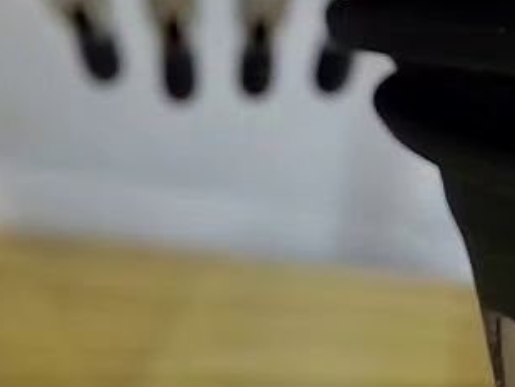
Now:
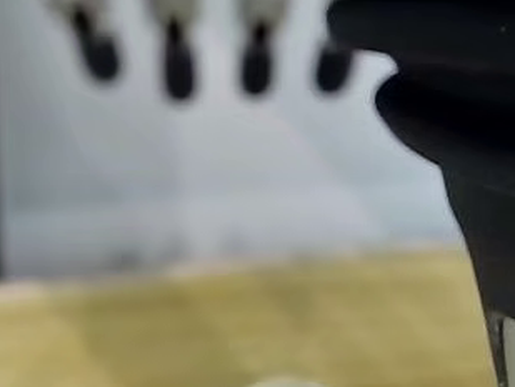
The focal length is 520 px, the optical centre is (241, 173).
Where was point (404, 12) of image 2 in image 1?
on the gripper
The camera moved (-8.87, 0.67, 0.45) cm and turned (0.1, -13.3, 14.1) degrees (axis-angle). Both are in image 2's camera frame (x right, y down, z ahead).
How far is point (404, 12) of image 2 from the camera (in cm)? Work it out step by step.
Match in image 1: it moves with the camera, so can't triangulate
Depth ≈ 6.2 cm
